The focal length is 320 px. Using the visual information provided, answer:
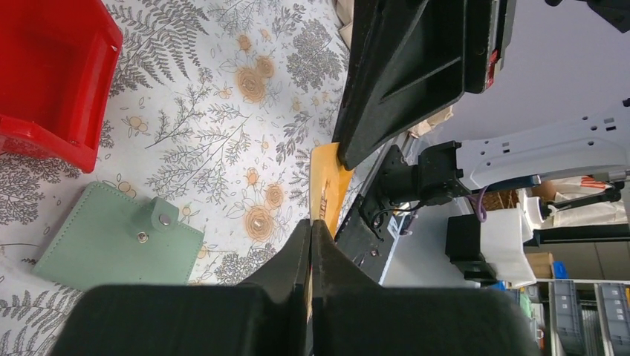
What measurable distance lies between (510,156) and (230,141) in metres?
0.36

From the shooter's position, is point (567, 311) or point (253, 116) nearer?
point (253, 116)

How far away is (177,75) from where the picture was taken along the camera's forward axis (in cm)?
32.7

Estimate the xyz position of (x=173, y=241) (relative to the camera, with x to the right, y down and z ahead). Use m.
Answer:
(-0.125, 0.053, 0.278)

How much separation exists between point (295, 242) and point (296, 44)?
43.8 centimetres

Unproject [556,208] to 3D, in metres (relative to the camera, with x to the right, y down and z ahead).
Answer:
(0.913, 0.101, 1.202)

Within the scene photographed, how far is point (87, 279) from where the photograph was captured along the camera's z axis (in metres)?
0.23

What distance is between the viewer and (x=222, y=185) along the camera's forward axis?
34.4 centimetres

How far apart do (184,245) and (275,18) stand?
34.3 cm

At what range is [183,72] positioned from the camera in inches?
13.10

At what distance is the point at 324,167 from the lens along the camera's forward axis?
14.9 cm

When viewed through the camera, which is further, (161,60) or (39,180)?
(161,60)

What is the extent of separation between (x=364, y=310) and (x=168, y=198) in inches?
11.91

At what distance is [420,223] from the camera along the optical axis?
0.68m

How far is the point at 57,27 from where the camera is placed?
24.0 cm

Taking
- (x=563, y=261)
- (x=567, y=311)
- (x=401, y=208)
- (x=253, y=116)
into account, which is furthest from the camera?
(x=563, y=261)

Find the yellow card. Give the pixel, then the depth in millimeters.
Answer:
[327, 185], 153 millimeters

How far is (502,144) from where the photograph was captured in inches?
17.08
